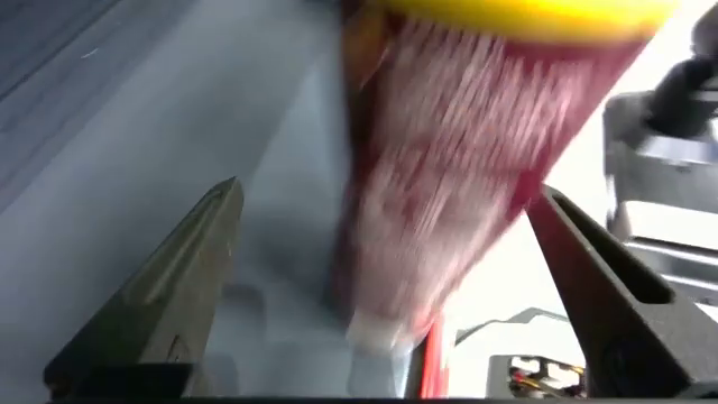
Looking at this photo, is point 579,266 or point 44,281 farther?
point 44,281

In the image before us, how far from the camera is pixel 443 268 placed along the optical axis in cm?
13.8

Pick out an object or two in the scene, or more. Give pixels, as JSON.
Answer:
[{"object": "purple chip can", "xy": [449, 181]}]

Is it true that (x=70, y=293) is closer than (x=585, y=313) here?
No

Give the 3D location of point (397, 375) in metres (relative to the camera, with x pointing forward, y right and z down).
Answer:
(0.211, 0.023, 0.094)

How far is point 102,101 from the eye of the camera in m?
0.322

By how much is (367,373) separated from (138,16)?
0.368 metres

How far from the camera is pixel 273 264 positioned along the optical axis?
9.66 inches

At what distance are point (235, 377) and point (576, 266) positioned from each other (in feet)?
0.609

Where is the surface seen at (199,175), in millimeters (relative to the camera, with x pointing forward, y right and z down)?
(282, -120, -25)

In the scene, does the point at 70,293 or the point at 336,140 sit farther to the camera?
the point at 336,140

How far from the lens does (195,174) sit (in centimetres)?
28.3

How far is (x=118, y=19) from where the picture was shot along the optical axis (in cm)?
32.5

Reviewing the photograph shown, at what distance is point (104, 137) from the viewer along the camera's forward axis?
30.1cm

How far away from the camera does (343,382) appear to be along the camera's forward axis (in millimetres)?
208

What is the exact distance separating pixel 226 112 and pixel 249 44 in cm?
10.1

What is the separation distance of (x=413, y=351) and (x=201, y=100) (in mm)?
271

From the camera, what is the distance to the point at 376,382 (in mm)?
209
